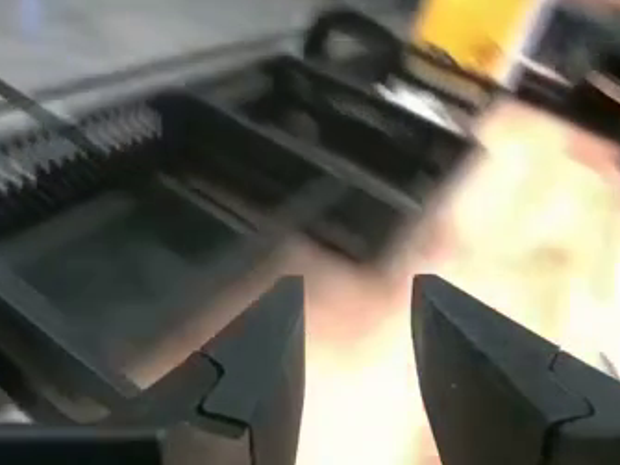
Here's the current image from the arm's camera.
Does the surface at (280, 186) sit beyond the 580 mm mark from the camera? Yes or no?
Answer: no
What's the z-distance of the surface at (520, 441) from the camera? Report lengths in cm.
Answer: 6.6 cm
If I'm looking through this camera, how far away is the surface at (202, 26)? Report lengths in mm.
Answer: 3066 mm
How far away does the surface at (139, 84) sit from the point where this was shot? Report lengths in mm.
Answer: 2346 mm
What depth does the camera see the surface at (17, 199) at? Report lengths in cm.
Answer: 25.8 cm
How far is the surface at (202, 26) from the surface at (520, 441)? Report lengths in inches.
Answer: 127.8 in
